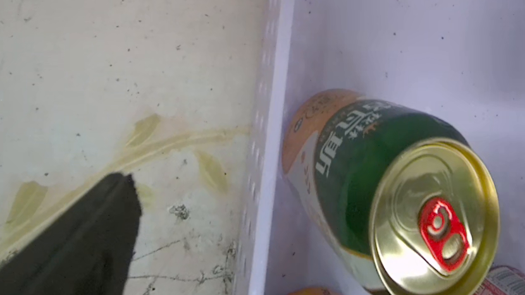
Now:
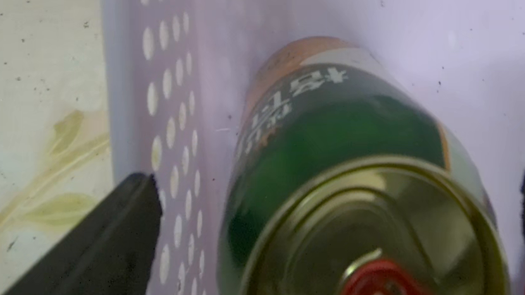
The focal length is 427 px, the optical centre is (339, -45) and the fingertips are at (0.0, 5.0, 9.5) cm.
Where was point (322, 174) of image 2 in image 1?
[420, 142]
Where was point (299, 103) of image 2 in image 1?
[386, 112]
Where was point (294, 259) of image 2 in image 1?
[398, 188]
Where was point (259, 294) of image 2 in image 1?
[382, 204]
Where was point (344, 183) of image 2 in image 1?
[427, 150]
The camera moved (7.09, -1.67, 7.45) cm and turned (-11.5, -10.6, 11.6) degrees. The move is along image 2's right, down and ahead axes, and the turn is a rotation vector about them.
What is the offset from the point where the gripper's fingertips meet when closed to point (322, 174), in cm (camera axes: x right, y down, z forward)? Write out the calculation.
In image 1: (420, 142)
Lens distortion: small
Without the rotation = (420, 142) rotated by (11.5, 10.6, -11.6) degrees = (526, 28)
Disparity in x = 526 - 322 = 204 px
Pixels from centre = 526 - 339 = 187 px
Depth = (focal length × move right - pixels from centre × move ahead) / disparity = (427 × 7.09 - 187 × 7.45) / 204 = (3027.43 - 1393.15) / 204 = 1634.28 / 204 = 8.0 cm
Right of the camera ≈ -0.3 cm
Down from the camera ≈ 3.9 cm
Offset = (right, down, depth) - fingertips = (-0.3, 3.9, 8.0) - (0.0, 5.0, 9.5) = (-0.3, -1.1, -1.5) cm
Is that point where the fingertips would close? maybe
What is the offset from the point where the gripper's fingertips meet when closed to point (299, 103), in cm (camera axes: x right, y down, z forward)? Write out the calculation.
In image 1: (386, 112)
Lens distortion: small
Without the rotation = (386, 112) rotated by (11.5, 10.6, -11.6) degrees = (486, 5)
Disparity in x = 486 - 299 = 187 px
Pixels from centre = 486 - 339 = 147 px
Depth = (focal length × move right - pixels from centre × move ahead) / disparity = (427 × 7.09 - 147 × 7.45) / 187 = (3027.43 - 1095.15) / 187 = 1932.28 / 187 = 10.3 cm
Right of the camera ≈ -1.0 cm
Down from the camera ≈ 3.4 cm
Offset = (right, down, depth) - fingertips = (-1.0, 3.4, 10.3) - (0.0, 5.0, 9.5) = (-1.0, -1.6, 0.8) cm
Is that point where the fingertips would close? maybe
